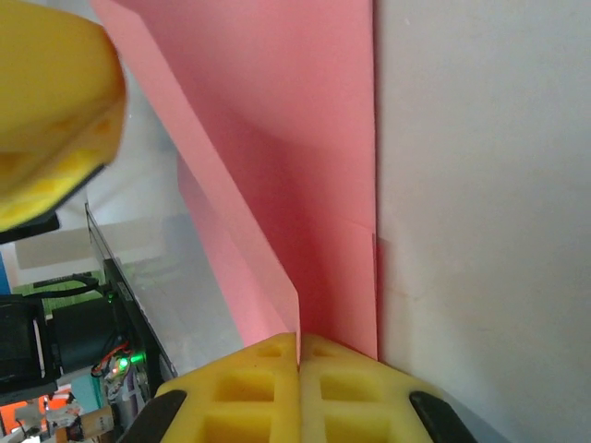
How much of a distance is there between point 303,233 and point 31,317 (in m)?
0.335

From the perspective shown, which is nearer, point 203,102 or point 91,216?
point 203,102

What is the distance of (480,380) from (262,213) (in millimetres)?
69

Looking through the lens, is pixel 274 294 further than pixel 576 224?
Yes

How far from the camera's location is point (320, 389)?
0.066 m

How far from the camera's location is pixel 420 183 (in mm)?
64

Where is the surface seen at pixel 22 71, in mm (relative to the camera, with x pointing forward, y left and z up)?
(63, 48, 26)

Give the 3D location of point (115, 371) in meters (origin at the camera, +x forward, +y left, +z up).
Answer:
(0.354, 0.175, -0.148)

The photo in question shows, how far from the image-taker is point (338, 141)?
0.253ft

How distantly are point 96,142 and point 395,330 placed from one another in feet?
0.259

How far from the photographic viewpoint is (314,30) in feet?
0.248

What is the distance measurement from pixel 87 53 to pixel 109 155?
0.033m

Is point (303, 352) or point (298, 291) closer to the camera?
point (303, 352)

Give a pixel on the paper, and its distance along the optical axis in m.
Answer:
[305, 138], 0.086 m

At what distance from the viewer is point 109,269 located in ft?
1.377

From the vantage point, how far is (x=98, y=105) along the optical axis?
2.75 inches

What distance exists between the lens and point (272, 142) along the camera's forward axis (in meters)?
0.097

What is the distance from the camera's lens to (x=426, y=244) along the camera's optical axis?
0.065 m
